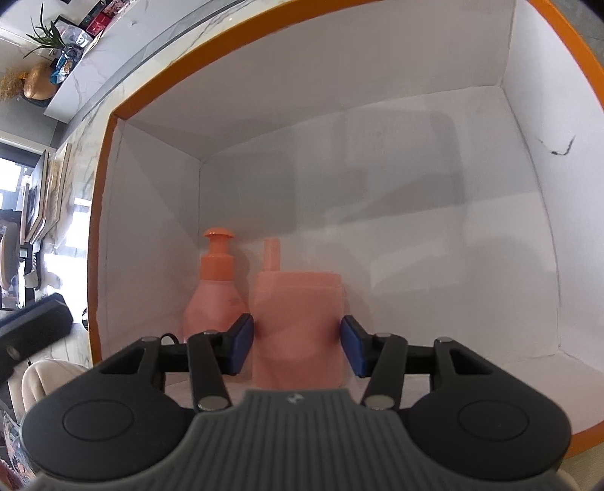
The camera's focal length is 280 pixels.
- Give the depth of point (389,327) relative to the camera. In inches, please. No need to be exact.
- ~7 inches.
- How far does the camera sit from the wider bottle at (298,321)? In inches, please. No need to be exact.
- ~5 inches.
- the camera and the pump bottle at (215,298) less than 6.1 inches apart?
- No.
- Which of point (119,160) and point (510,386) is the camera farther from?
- Point (119,160).
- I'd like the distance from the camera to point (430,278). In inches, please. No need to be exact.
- ~7 inches.
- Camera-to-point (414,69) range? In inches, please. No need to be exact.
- ~6 inches.
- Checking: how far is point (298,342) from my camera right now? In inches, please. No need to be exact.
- ~5 inches.
